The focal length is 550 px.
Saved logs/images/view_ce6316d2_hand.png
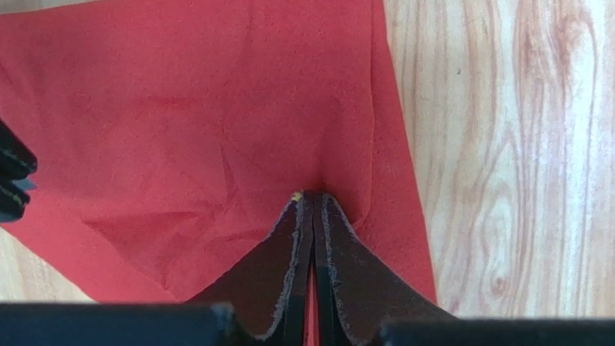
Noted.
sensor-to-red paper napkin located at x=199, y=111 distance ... 162 mm
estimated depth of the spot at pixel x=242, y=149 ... 162 mm
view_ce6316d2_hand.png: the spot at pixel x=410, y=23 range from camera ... 146 mm
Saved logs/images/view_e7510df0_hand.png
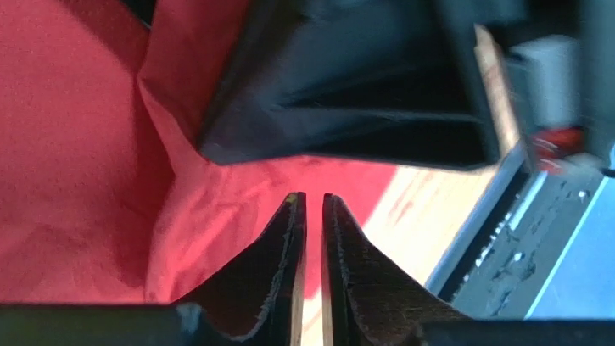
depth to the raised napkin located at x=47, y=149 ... 131 mm
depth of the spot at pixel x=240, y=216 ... 179 mm
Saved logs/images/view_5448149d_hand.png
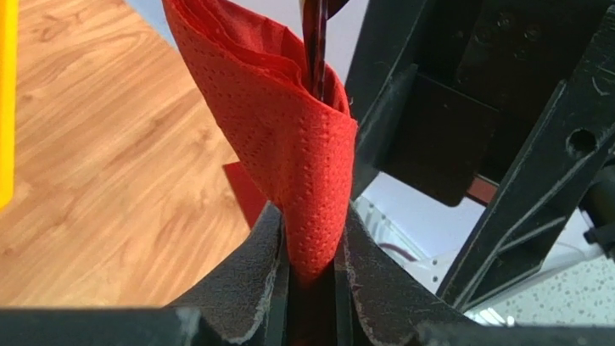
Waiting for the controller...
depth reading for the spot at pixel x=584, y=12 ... 177 mm
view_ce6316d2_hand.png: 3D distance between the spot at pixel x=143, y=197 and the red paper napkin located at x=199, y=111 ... 33 mm
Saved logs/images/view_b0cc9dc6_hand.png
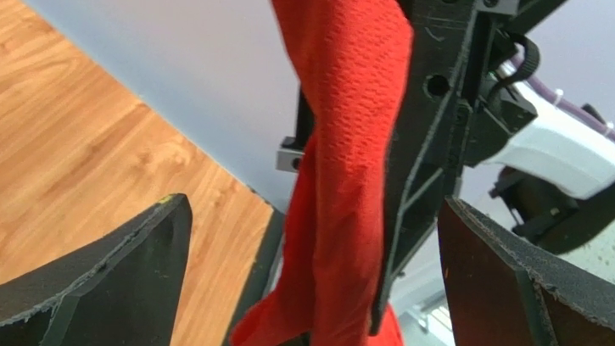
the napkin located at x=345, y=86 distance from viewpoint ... 134 mm
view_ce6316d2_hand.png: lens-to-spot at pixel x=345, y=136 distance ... 154 mm
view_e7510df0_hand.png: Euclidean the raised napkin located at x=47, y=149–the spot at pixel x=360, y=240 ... 78 mm
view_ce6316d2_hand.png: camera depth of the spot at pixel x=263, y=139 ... 160 mm
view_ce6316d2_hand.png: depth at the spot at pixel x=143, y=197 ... 172 mm
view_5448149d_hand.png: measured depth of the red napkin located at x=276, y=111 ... 111 mm
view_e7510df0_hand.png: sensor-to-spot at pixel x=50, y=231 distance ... 139 mm
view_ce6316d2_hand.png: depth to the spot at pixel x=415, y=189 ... 157 mm
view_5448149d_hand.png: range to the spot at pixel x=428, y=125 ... 222 mm
